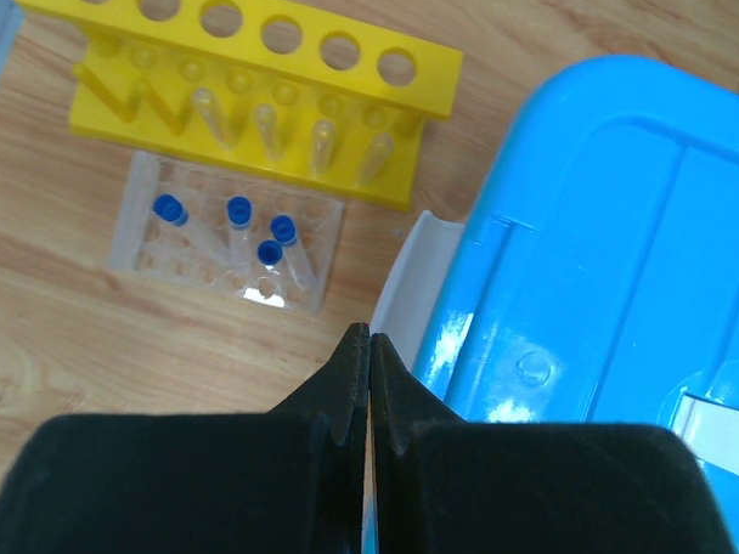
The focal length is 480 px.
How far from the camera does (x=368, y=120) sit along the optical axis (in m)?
0.336

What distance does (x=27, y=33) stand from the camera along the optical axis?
319 millimetres

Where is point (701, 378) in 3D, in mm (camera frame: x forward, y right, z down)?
(176, 126, 38)

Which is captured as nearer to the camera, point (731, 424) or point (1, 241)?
point (731, 424)

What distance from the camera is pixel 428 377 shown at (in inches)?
6.21

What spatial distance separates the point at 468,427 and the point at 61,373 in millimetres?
355

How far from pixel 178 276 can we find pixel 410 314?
19.2 cm

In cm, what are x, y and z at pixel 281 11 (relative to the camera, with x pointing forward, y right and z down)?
(25.2, -4.7, -14.1)

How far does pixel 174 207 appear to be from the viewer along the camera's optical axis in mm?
251

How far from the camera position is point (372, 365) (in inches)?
4.48

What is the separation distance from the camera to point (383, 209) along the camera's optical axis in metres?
0.349

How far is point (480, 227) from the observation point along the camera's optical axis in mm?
160

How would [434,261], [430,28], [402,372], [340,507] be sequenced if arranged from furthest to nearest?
[430,28]
[434,261]
[402,372]
[340,507]

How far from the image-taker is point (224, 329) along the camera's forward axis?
32.9 centimetres

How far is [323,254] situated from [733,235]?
23.5cm

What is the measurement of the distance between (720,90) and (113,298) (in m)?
0.346
